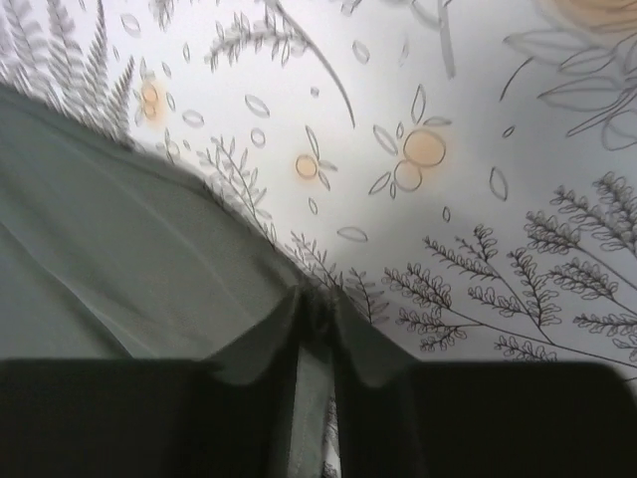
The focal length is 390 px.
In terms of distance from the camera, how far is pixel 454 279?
0.424ft

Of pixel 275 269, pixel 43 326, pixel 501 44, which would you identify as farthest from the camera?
pixel 43 326

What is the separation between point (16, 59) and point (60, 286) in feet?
0.390

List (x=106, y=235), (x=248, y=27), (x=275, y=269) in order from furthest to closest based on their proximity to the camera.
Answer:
(x=106, y=235) > (x=275, y=269) > (x=248, y=27)

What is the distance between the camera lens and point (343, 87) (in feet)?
0.410

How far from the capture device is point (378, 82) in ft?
0.392

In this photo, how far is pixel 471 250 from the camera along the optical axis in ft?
0.406

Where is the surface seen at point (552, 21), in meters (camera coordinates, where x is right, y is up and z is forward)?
(0.058, 0.055, 0.096)

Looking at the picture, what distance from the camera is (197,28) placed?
142 mm

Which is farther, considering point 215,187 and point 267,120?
point 215,187

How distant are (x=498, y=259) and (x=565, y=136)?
39 millimetres

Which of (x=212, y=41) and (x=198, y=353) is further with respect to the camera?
(x=198, y=353)

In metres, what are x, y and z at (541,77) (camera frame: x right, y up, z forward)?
(0.058, 0.043, 0.101)

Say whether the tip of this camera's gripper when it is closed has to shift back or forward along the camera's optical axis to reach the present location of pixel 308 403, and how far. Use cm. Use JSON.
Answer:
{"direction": "forward", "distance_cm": 2.2}

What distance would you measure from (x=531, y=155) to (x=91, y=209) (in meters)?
0.191

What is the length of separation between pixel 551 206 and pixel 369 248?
5.8 cm

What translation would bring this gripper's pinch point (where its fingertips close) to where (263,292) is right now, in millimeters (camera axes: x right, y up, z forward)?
(-22, -1, 14)

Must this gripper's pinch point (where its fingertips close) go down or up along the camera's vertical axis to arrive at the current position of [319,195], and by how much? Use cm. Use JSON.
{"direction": "up", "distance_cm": 3.6}

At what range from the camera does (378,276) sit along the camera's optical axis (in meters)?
0.142

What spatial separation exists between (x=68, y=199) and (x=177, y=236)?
73mm

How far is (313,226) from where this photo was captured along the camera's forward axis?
0.148 m

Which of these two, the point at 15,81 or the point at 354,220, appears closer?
the point at 354,220

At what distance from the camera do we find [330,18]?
120mm

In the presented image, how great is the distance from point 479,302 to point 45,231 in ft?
0.716

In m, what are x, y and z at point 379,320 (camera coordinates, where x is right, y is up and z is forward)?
(0.023, -0.029, 0.148)

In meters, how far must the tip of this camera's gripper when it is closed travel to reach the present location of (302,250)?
0.018

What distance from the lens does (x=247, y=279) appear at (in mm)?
165
